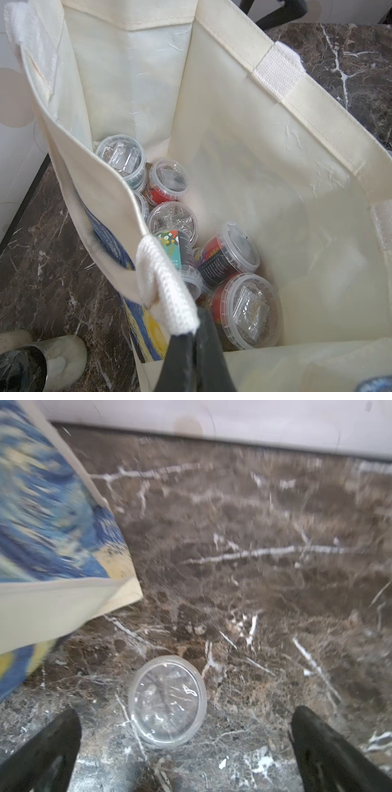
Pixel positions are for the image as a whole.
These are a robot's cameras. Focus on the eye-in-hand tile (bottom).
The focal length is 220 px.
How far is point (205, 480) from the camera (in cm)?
37.1
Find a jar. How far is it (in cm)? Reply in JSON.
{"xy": [167, 702], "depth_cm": 21.8}
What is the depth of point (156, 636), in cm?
30.0
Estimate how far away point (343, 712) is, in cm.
26.4
